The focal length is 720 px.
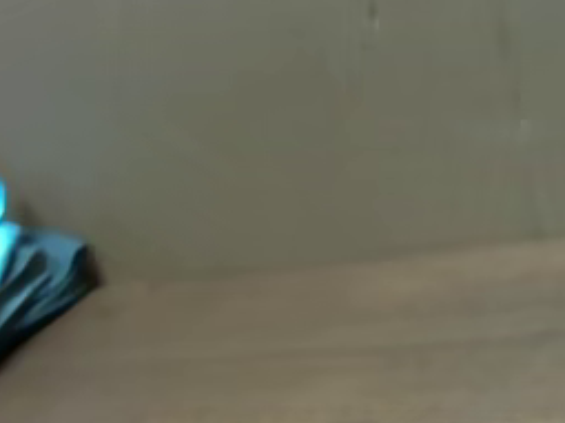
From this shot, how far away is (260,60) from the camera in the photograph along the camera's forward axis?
25.74 inches

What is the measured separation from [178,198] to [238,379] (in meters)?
0.26

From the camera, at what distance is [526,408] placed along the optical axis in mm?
412

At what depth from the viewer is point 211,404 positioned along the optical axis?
0.54m

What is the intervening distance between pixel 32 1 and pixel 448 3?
406 mm

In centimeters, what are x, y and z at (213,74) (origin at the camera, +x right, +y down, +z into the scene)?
(-6.1, -12.6, 67.9)

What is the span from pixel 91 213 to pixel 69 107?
12.0cm

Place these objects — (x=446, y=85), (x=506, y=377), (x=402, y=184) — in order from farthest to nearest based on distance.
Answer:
(x=402, y=184) > (x=446, y=85) > (x=506, y=377)

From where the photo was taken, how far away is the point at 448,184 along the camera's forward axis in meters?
0.63

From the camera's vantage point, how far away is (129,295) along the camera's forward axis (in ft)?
2.65

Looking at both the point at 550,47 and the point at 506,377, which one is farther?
the point at 550,47

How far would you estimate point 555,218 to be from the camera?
59.7 cm

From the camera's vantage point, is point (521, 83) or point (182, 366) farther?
point (182, 366)

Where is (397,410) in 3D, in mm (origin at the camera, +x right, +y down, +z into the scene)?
(75, 128, 453)

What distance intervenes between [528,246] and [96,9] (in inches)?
17.91

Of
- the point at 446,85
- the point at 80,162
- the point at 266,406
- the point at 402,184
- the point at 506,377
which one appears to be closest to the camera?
the point at 506,377

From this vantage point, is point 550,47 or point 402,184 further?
point 402,184

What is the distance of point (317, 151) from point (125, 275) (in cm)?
29.7

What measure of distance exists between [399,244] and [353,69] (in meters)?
0.17

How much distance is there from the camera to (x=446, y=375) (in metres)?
0.47

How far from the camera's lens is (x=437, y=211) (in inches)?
25.24

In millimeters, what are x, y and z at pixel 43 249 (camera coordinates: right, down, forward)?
(-254, 41, 810)

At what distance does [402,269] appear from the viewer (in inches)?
25.54
